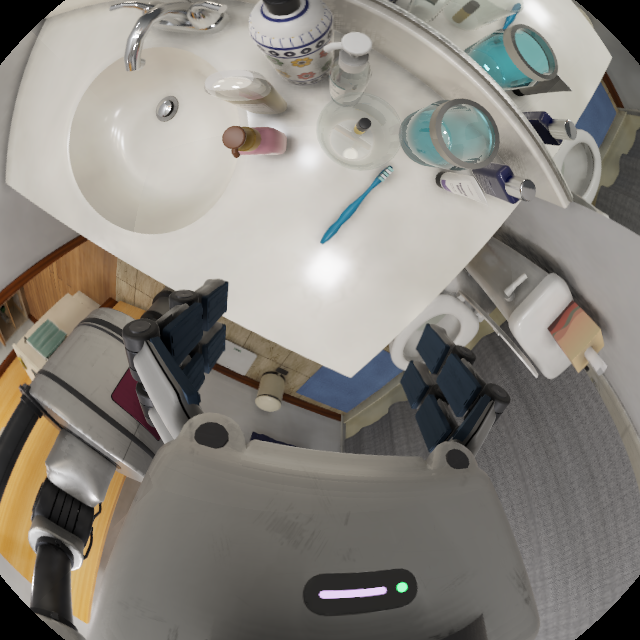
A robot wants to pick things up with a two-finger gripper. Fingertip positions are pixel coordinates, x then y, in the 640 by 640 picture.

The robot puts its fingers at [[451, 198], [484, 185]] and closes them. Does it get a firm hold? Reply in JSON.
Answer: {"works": true}

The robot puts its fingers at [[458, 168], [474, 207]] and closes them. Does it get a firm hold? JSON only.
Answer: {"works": true}

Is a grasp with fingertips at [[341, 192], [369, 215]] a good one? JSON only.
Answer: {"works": true}

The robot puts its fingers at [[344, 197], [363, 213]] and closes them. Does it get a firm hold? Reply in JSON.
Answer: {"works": true}

